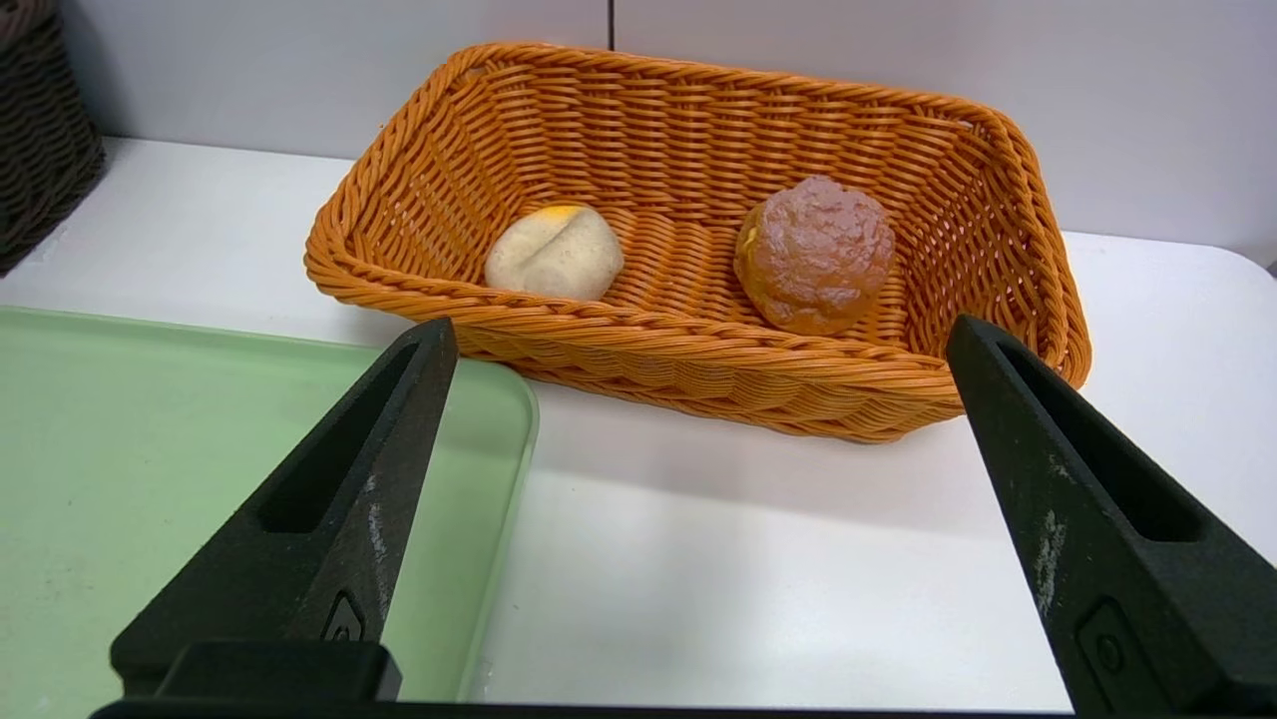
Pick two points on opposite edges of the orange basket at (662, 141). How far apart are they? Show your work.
Physical span ≈ 29.5 cm
Edges: (334, 195), (1074, 290)
Span in pixels = √((1074 − 334)² + (290 − 195)²) = 746 px
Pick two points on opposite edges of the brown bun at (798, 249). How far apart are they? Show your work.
Physical span ≈ 7.1 cm
Edges: (743, 226), (881, 286)
Span in pixels = √((881 − 743)² + (286 − 226)²) = 150 px
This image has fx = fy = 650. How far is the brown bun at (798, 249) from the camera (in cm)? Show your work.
Distance = focal length × physical span / span in pixels = 650 × 7.1 / 150 = 30.8 cm
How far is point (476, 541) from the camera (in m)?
0.271
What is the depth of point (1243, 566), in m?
0.073
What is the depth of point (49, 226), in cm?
38.0
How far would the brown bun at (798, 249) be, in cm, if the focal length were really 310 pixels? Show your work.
Distance = focal length × physical span / span in pixels = 310 × 7.1 / 150 = 14.7 cm
